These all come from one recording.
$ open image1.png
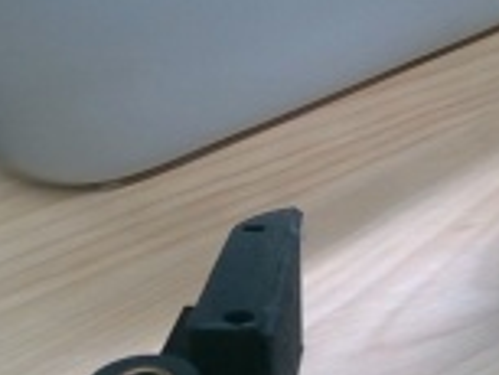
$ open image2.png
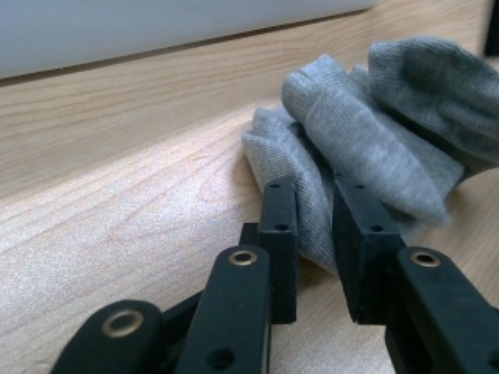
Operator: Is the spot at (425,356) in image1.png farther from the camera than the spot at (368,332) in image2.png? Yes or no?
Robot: yes
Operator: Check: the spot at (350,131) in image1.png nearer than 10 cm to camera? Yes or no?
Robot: no
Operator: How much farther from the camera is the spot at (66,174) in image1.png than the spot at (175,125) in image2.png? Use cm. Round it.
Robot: 4 cm
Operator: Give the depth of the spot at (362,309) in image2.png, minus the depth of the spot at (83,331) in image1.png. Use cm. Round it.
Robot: -8 cm
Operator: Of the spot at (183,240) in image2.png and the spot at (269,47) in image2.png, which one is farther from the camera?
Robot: the spot at (269,47) in image2.png
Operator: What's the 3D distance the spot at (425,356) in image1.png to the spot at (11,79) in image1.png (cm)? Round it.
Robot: 10 cm
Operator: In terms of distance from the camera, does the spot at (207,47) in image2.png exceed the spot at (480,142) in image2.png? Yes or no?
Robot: yes
